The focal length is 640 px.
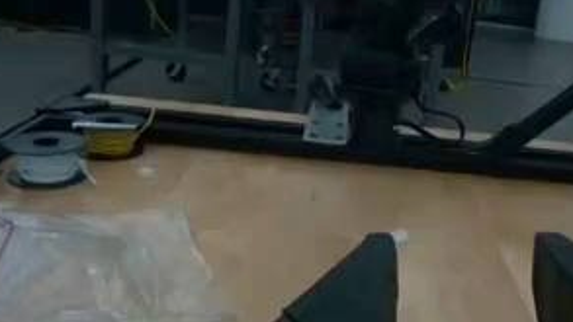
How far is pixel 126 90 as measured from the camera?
3.25 metres

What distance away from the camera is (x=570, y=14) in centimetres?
480.7

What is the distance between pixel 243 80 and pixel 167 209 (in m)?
2.79

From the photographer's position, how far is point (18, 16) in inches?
174.76

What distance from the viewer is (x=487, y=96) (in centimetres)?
347.4

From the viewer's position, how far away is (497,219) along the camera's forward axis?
1.995 feet

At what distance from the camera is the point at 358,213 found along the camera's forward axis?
606 mm

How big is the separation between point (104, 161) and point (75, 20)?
12.998 feet

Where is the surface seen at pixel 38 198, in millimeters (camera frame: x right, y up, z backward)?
(-210, -32, -600)

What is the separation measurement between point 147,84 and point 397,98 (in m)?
2.75

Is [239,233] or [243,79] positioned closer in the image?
[239,233]

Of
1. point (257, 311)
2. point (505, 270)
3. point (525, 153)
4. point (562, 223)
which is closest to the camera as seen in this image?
point (257, 311)

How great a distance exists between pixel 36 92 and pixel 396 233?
9.988ft

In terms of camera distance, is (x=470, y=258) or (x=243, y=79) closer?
(x=470, y=258)

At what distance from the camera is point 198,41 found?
3612 mm

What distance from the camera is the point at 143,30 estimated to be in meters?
3.91

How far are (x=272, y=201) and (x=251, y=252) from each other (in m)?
0.11

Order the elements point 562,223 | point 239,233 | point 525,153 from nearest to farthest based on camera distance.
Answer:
1. point 239,233
2. point 562,223
3. point 525,153

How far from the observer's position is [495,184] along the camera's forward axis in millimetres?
708

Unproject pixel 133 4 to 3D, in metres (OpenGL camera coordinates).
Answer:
(-0.854, 0.905, -3.879)

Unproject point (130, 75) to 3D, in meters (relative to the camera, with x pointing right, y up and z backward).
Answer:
(-0.796, 0.454, -3.540)

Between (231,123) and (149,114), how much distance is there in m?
0.09

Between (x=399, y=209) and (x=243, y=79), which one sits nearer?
(x=399, y=209)
